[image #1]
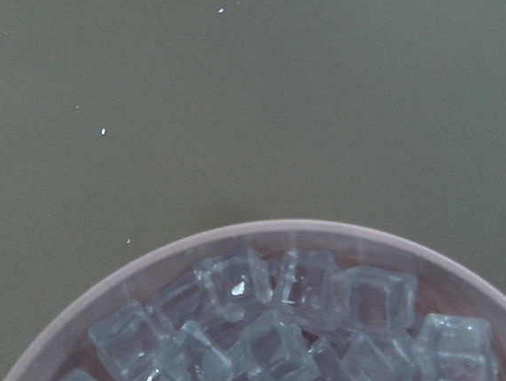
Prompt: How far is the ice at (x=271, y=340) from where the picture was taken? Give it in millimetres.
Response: roughly 152 millimeters

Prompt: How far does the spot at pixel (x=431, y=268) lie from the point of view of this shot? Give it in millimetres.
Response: roughly 217 millimeters

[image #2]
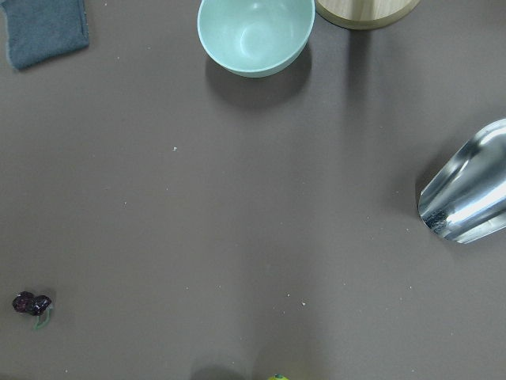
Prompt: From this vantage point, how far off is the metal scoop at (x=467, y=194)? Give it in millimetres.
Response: roughly 380 millimeters

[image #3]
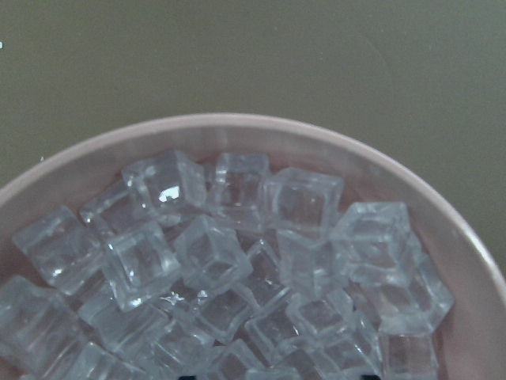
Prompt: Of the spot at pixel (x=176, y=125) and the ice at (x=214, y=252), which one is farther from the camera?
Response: the ice at (x=214, y=252)

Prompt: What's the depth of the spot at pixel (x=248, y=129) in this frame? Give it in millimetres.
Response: roughly 113 millimeters

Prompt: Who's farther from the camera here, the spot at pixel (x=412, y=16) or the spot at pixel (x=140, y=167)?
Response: the spot at pixel (x=412, y=16)

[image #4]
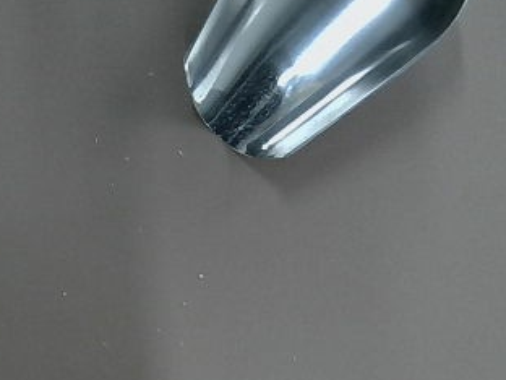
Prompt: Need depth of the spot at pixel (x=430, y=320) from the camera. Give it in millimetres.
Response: roughly 372 millimeters

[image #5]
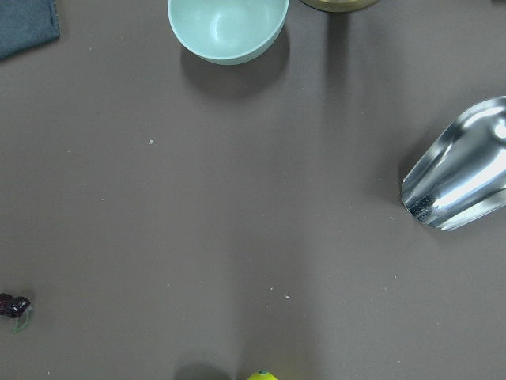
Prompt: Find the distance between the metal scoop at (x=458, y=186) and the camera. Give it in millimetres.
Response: roughly 368 millimeters

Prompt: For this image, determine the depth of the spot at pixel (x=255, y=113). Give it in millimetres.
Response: roughly 436 millimeters

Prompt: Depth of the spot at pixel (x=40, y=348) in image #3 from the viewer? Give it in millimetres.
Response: roughly 132 millimeters

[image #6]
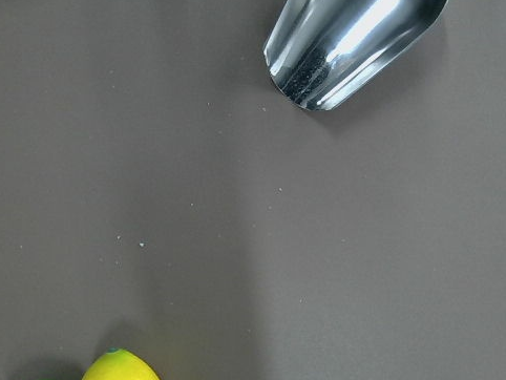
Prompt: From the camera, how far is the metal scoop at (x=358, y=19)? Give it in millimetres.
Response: roughly 339 millimeters

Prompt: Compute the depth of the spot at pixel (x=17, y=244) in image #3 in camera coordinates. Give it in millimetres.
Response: roughly 123 millimeters

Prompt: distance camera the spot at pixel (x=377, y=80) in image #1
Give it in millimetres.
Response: roughly 234 millimeters

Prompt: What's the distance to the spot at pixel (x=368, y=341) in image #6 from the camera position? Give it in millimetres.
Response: roughly 366 millimeters

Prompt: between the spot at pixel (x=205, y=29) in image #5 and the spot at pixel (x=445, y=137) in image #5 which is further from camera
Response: the spot at pixel (x=205, y=29) in image #5

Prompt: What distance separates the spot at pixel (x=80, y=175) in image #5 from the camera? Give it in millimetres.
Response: roughly 469 millimeters

